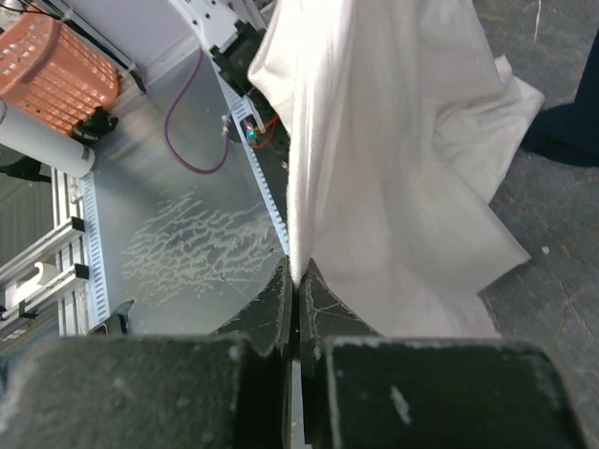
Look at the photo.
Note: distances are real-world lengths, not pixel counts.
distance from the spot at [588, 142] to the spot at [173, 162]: 61.7 cm
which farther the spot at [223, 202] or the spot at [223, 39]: The spot at [223, 202]
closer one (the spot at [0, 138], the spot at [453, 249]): The spot at [453, 249]
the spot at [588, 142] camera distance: 38.4 cm
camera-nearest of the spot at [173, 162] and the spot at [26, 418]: The spot at [26, 418]
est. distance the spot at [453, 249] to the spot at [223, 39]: 38.6 cm
